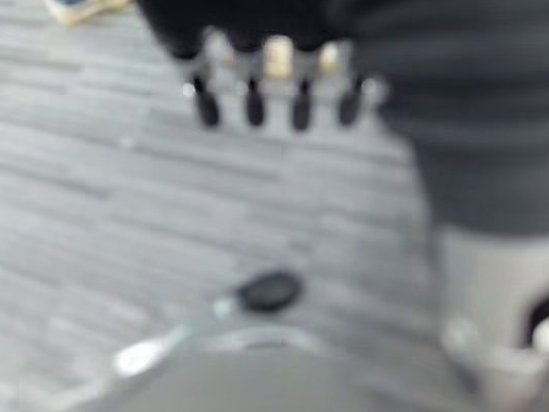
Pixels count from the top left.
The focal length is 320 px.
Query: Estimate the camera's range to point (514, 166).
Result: approximately 93 mm
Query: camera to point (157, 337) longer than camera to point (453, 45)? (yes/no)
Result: yes
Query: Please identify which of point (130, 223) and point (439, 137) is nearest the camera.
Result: point (439, 137)
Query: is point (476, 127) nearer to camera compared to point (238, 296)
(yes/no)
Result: yes
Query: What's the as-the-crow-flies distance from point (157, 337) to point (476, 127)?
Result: approximately 604 mm
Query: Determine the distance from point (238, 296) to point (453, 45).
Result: approximately 544 mm
